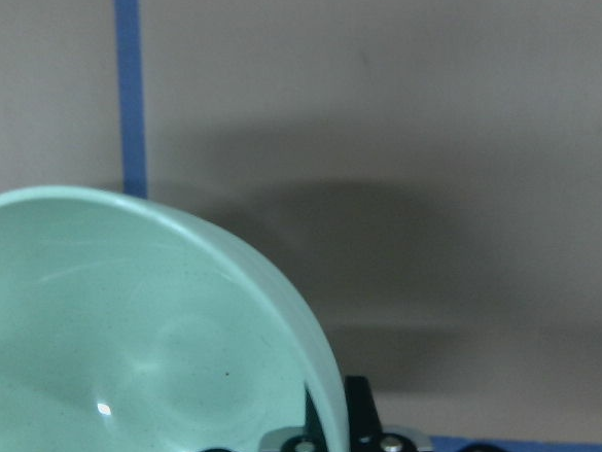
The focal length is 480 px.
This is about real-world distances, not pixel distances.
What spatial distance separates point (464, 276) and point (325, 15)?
0.366 feet

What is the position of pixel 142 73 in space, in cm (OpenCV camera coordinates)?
(-6.1, -5.9, 18.5)

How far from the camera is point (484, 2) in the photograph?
0.17 metres

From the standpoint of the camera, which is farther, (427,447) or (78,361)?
(78,361)

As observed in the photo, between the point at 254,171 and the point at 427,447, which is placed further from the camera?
the point at 254,171

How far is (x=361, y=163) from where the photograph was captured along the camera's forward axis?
0.595 feet

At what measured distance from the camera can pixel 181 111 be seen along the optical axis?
184 millimetres

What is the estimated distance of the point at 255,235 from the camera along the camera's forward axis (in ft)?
0.63

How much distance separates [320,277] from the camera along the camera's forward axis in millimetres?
191

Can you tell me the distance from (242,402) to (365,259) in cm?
7.5

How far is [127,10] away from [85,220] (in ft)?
0.28

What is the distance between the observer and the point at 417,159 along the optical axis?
0.18 metres

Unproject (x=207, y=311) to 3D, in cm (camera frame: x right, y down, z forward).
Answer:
(-3.6, 3.3, 18.4)

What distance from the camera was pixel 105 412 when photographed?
0.19 m

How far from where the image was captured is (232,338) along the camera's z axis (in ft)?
0.61

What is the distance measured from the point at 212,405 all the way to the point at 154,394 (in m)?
0.02

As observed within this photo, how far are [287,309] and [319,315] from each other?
0.05 meters

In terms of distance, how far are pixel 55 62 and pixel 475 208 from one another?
6.79 inches

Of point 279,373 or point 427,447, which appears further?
point 279,373

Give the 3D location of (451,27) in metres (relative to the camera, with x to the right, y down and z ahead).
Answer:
(0.054, -0.072, 0.174)

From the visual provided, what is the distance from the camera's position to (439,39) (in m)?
0.17
